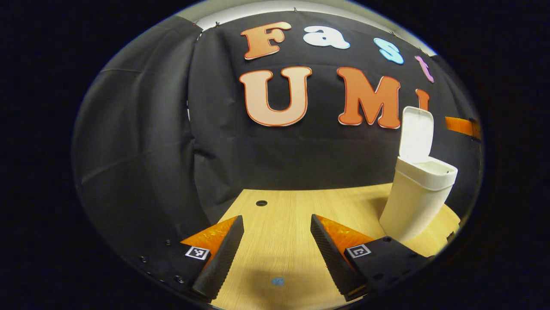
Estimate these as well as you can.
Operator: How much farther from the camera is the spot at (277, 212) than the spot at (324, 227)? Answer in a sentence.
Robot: That's about 16.0 inches.
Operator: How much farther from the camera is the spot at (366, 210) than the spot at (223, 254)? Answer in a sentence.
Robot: That's about 14.6 inches.
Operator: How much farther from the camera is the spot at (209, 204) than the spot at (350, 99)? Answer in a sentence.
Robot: That's about 4.9 inches.
